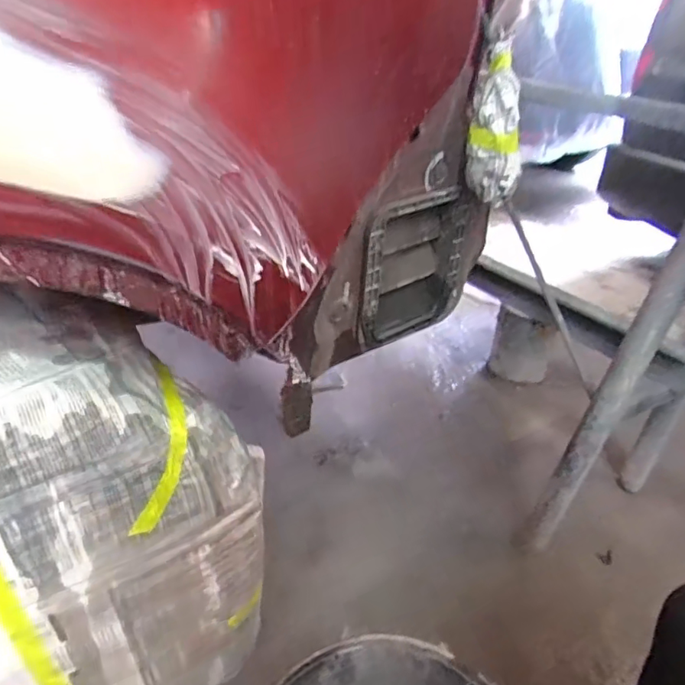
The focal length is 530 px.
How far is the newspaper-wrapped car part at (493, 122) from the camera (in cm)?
56.8
